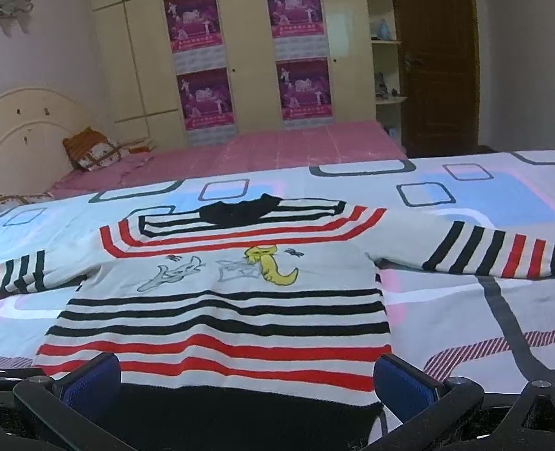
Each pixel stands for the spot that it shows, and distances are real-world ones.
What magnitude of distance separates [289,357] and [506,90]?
3554 millimetres

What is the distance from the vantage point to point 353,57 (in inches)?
107.49

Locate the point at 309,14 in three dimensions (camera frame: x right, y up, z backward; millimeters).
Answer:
(263, 1587, -2573)

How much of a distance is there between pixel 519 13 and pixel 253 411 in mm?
3504

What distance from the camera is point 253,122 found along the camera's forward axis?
9.639 feet

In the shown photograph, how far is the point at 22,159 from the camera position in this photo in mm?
1644

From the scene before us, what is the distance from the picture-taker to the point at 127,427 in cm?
30.5

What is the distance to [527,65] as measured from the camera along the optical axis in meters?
2.475

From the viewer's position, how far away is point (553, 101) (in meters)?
2.235

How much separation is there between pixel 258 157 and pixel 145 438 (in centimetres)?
166.9

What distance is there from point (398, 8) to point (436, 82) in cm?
76.4

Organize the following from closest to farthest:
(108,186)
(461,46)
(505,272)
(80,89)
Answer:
(505,272)
(108,186)
(80,89)
(461,46)

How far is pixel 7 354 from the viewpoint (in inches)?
15.77

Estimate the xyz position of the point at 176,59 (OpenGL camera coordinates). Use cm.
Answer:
(-74.4, 128.7, -268.9)

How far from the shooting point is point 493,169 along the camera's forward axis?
827 millimetres

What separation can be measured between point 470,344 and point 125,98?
9.934 ft

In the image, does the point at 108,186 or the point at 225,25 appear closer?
the point at 108,186

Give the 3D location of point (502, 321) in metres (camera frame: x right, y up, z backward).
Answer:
(0.266, -0.105, -0.386)

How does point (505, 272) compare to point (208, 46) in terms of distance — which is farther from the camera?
point (208, 46)

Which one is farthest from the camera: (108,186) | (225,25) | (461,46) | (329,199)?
(461,46)

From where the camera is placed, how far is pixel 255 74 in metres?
2.771

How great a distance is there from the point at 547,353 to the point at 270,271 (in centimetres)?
37.6
